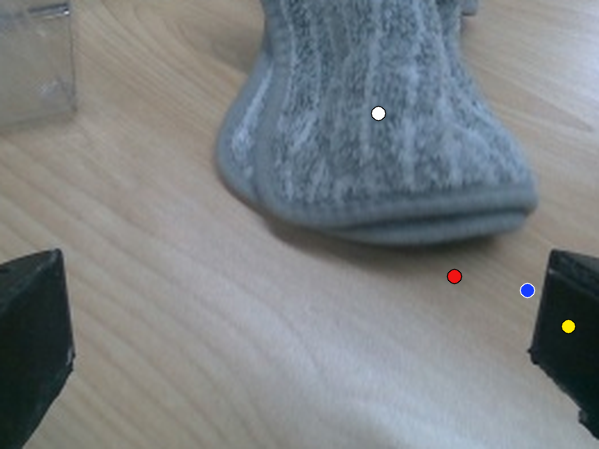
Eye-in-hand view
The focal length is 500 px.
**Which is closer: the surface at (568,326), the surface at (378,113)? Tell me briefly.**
Should be the surface at (568,326).

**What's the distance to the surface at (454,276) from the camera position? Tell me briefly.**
Close to 19.1 cm.

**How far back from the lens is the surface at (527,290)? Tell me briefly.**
Looks like 19.0 cm.

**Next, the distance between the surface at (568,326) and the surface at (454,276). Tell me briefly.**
Approximately 10.7 cm.

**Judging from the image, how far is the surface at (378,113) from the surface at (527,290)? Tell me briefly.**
Roughly 8.6 cm in a straight line.

